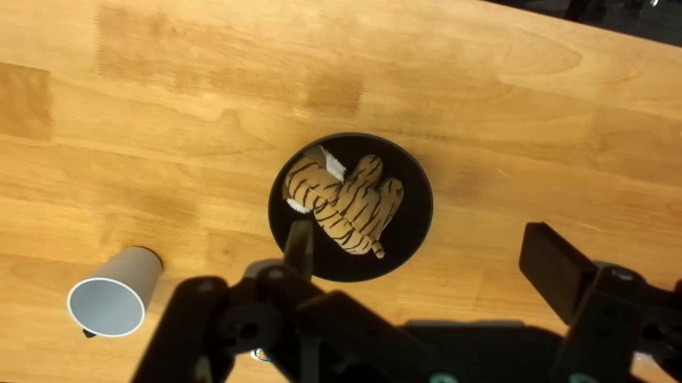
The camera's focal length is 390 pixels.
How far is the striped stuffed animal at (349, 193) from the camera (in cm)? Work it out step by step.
Real span ≈ 11.1 cm
Edge pixels: (302, 155), (387, 224)
Apparent span = √((387 − 302)² + (224 − 155)²) = 109 px
Depth = focal length × real span / apparent span = 390 × 11.1 / 109 = 39.7 cm
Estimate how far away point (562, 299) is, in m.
0.132
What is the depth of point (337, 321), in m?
0.088
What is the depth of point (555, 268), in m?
0.135
